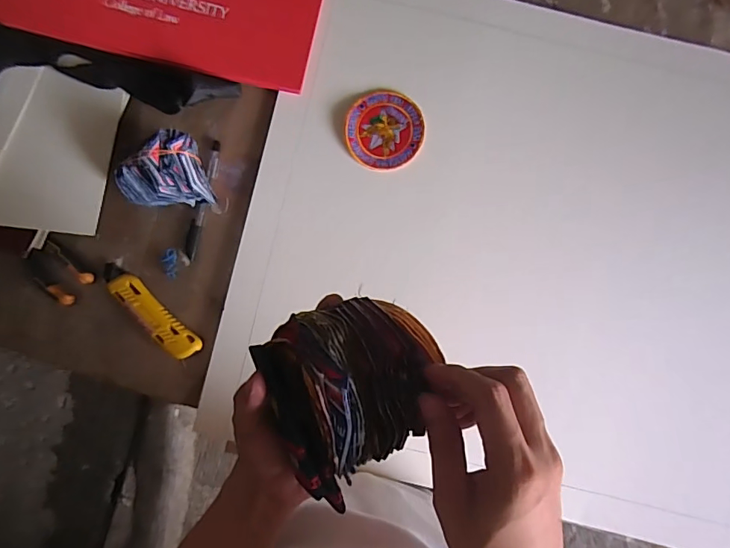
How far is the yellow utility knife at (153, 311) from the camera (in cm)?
54.6
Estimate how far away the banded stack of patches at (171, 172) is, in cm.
52.0
